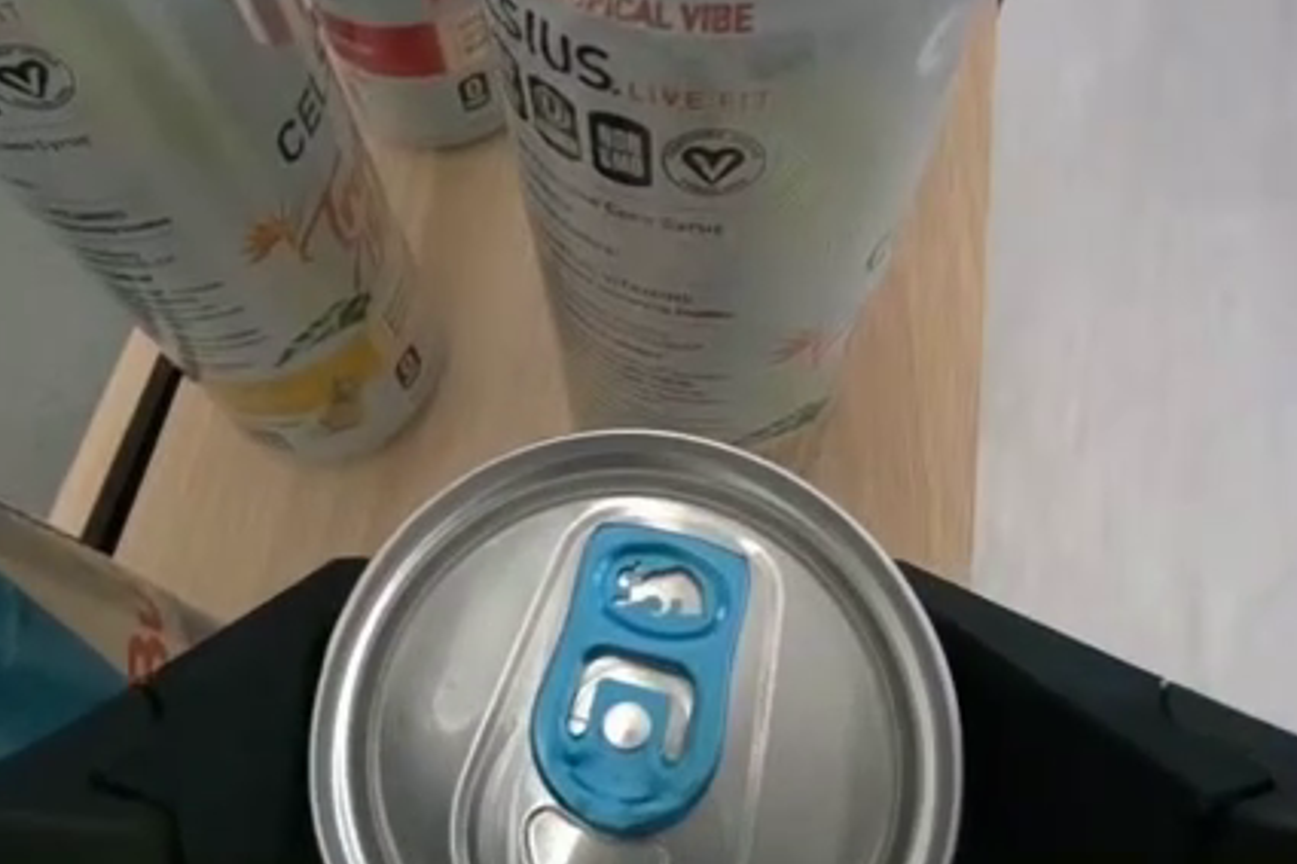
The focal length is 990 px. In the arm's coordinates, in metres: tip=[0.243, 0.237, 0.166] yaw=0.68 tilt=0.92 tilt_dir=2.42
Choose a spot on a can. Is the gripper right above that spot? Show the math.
Can: at (633, 715)
Spot straight below the gripper: (619, 610)
Offset right in the picture ≈ 0.003 m
Offset up in the picture ≈ -0.020 m
Picture right, in the arm's axes = (cos(yaw), sin(yaw)) = (cos(0.68), sin(0.68)) = (0.778, 0.629)
Picture up, in the arm's axes = (-sin(yaw), cos(yaw)) = (-0.629, 0.778)
Move = offset right × picture right + offset up × picture up = 0.003 × (0.778, 0.629) + (-0.020) × (-0.629, 0.778) = (0.015, -0.014) m
New position = tip + move = (0.243, 0.237) + (0.015, -0.014) = (0.258, 0.223) m
Length of the move = √(0.015² + (-0.014)²) = 0.021 m
Lined up (within 0.02 m)? 0.021 ≥ 0.02, so no
